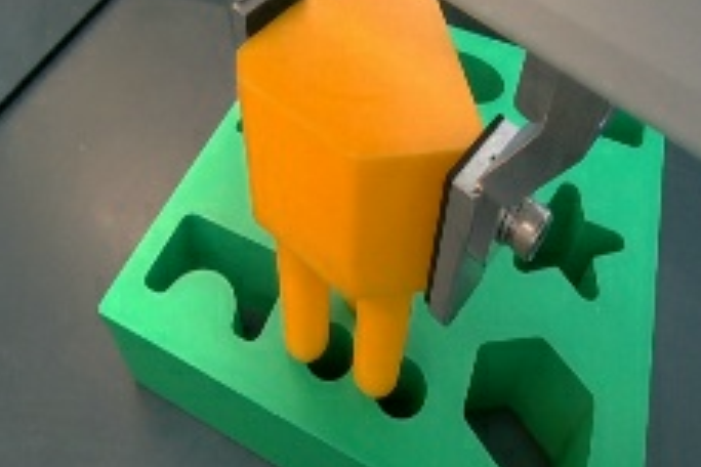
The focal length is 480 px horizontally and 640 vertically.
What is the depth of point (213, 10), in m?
0.418
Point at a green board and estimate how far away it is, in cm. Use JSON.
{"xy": [508, 443], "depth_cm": 23.8}
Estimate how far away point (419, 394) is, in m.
0.208
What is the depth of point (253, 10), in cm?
13.7
